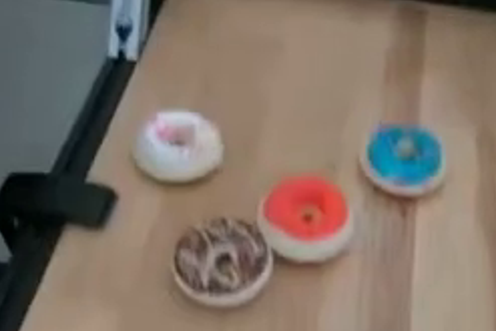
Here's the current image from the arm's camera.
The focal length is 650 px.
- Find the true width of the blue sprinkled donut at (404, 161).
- roughly 1.7 in
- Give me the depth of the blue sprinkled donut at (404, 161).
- roughly 14.4 in
